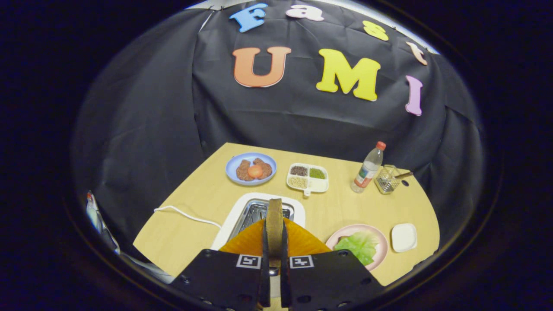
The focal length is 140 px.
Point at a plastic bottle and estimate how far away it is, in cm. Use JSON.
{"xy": [373, 160], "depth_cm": 39.3}
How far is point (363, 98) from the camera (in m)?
0.603
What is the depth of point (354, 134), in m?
0.720
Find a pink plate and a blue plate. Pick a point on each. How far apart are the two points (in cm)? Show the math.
Pink plate: pixel (350, 229), depth ≈ 30.6 cm
Blue plate: pixel (233, 163), depth ≈ 56.4 cm
Gap in the image plane ≈ 44.6 cm
Depth gap = 56.4 - 30.6 = 25.8 cm
Total distance = √(gap in the image plane² + depth gap²) = √(44.6² + 25.8²) = 51.5 cm
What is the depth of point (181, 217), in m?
0.295
